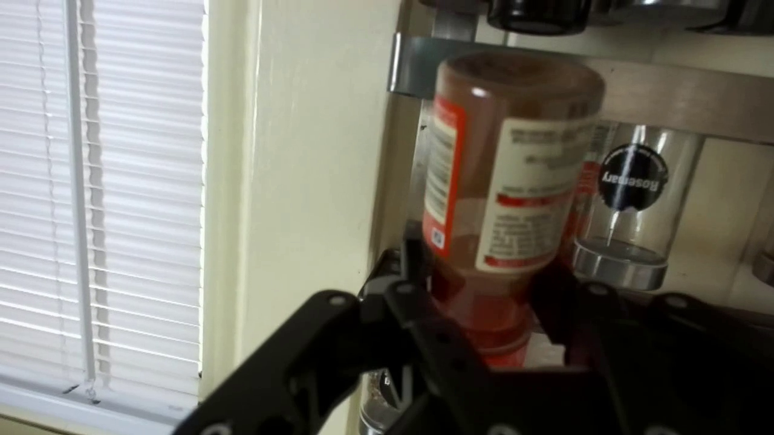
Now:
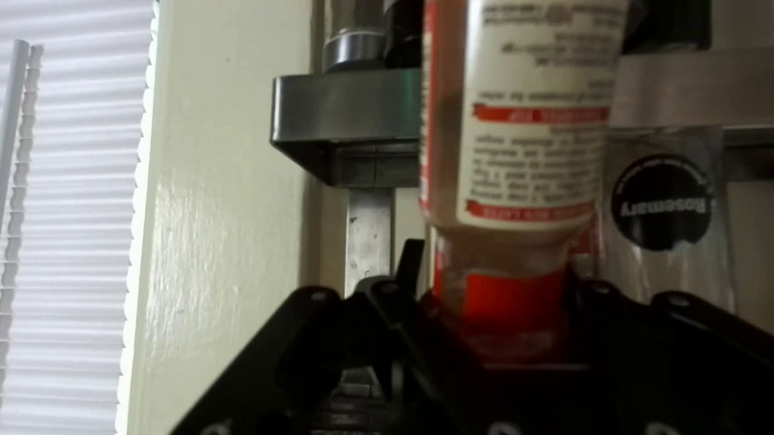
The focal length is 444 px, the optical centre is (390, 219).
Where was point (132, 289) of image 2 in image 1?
[207, 138]
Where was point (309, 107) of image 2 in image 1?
[426, 69]
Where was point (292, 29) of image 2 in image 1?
out of view
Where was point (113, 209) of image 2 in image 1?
[183, 60]
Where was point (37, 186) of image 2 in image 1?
[104, 24]
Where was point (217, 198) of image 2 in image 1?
[311, 95]
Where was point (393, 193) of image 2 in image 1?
hidden
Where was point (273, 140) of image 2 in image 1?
[391, 90]
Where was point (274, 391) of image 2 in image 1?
on the gripper
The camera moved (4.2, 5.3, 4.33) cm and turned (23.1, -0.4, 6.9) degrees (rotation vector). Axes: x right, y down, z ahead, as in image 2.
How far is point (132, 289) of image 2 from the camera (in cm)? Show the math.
Match in image 1: (207, 138)
Lens distortion: small
With the camera's turn undone = (207, 138) rotated by (-23.1, 0.4, -6.9) degrees = (210, 342)
Shift in x = 210 − 132 = 78 px
Pixels from centre = 210 − 390 = -180 px
Depth = (focal length × move right − pixels from centre × move ahead) / shift = (444 × 4.2 − (-180) × 4.33) / 78 = (1864.8 − (-779.4)) / 78 = 2644.2 / 78 = 33.9 cm
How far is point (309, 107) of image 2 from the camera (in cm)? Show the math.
Match in image 1: (426, 69)
Lens distortion: small
With the camera's turn undone = (426, 69) rotated by (-23.1, 0.4, -6.9) degrees = (420, 250)
Shift in y = 250 − 107 = 143 px
Pixels from centre = 250 − 219 = 31 px
Depth = (focal length × move down − pixels from centre × move ahead) / shift = (444 × 5.3 − 31 × 4.33) / 143 = (2353.2 − 134.23) / 143 = 2218.97 / 143 = 15.5 cm
